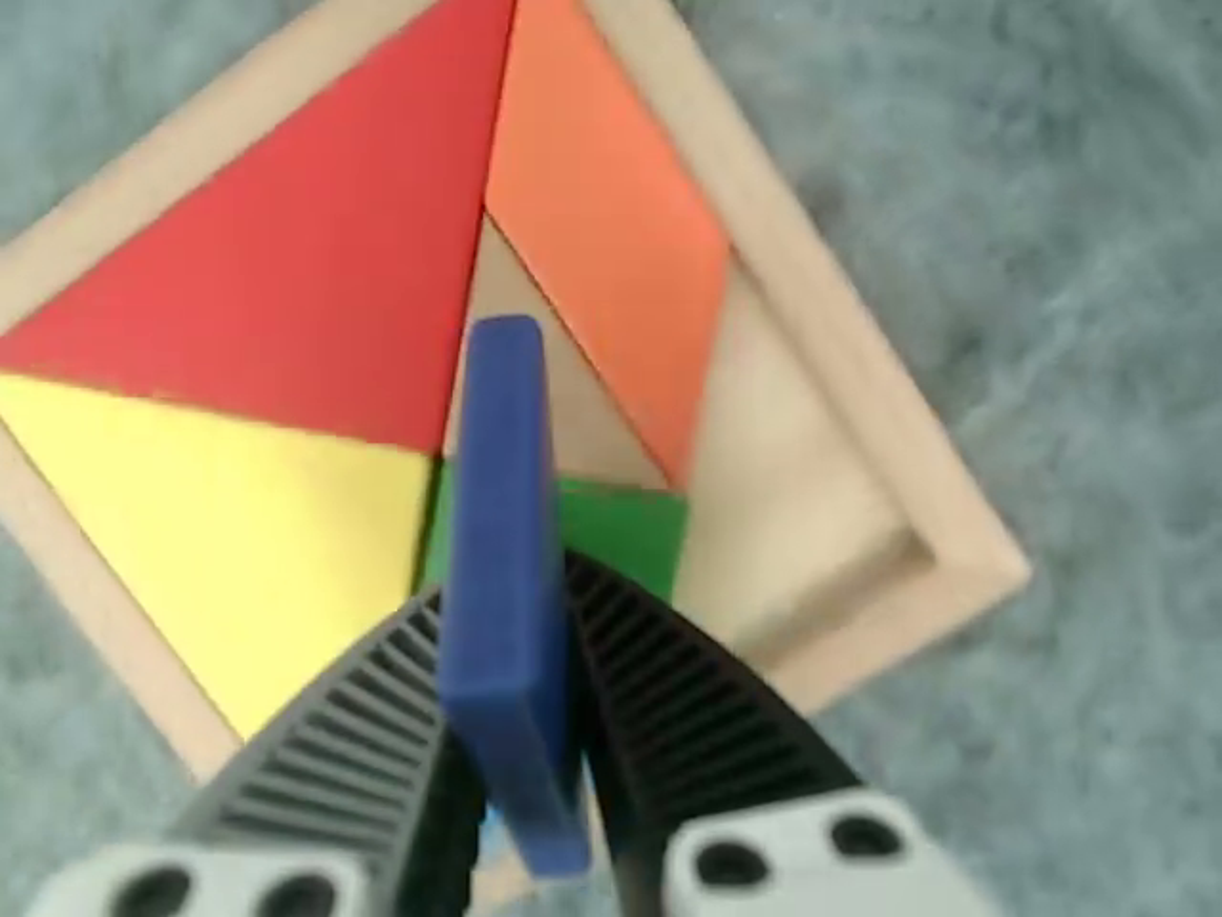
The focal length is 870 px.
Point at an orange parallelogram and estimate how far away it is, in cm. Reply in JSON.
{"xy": [611, 213], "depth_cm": 11.1}
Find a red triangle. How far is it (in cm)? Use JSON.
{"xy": [289, 268], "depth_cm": 11.5}
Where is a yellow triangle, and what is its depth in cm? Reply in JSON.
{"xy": [231, 518], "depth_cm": 12.3}
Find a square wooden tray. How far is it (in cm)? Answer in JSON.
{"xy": [841, 344], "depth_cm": 11.4}
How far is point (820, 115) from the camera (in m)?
0.12
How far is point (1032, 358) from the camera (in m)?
0.12
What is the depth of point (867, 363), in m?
0.11
